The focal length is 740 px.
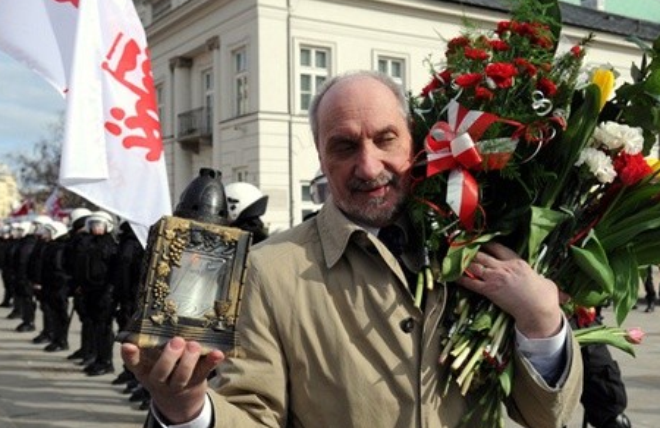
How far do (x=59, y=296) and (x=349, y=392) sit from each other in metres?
11.2

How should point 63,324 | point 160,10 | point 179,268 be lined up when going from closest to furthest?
point 179,268
point 63,324
point 160,10

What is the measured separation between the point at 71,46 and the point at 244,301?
326 cm

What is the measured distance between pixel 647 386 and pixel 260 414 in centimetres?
695

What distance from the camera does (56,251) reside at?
12.2 m

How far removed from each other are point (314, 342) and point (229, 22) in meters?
25.7

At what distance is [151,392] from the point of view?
1.52 m

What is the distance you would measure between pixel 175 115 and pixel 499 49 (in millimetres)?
30547

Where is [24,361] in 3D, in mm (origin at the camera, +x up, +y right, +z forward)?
(-2152, -4455, 11342)

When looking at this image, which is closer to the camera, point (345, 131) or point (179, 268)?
point (179, 268)

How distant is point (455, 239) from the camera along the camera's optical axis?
1772 millimetres

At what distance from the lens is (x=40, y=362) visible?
1119 centimetres

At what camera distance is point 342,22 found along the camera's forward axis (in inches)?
997

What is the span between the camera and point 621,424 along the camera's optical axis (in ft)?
14.1

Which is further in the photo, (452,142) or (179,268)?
(452,142)

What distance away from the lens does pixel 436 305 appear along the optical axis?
177cm

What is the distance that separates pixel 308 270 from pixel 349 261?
0.10 metres

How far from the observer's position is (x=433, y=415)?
1.75m

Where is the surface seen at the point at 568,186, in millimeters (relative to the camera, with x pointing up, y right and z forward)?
(72, 630, 1926)

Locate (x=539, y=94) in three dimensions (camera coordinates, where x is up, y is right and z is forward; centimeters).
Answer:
(31, 54, 189)

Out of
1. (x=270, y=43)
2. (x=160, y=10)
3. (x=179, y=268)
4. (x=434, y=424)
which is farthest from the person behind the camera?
(x=160, y=10)

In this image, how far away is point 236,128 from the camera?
2608cm

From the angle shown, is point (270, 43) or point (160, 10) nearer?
point (270, 43)
